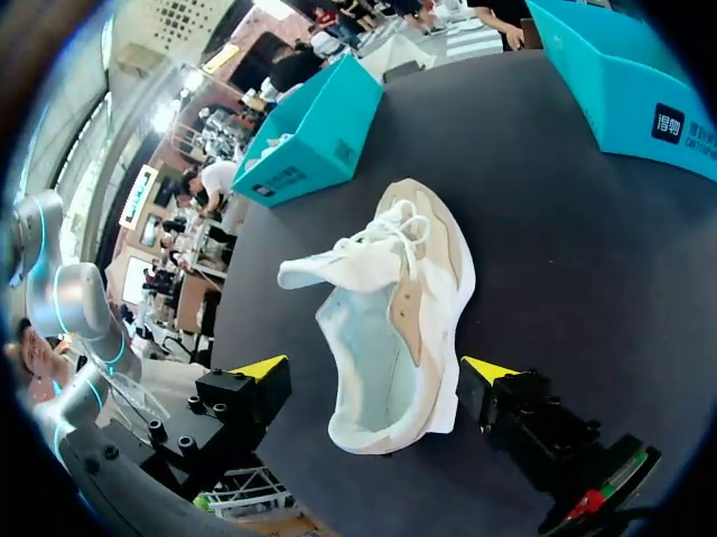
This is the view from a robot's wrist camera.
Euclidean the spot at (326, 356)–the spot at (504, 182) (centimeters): 34.0
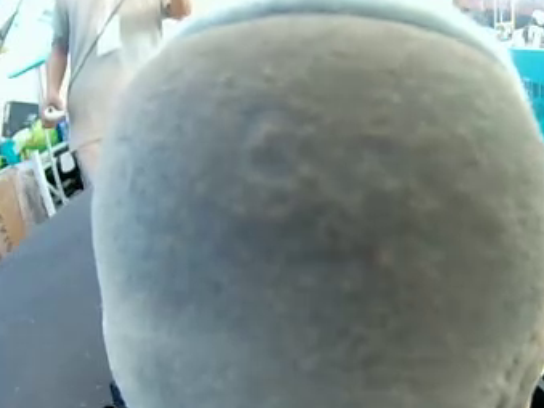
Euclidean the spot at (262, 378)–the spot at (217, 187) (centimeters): 2.5
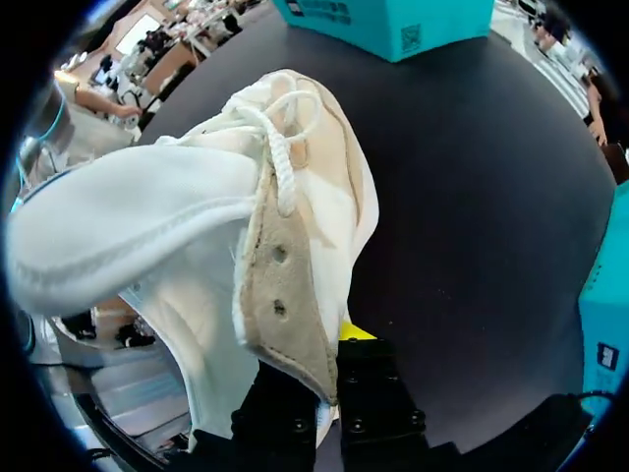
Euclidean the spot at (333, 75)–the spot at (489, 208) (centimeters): 26.2
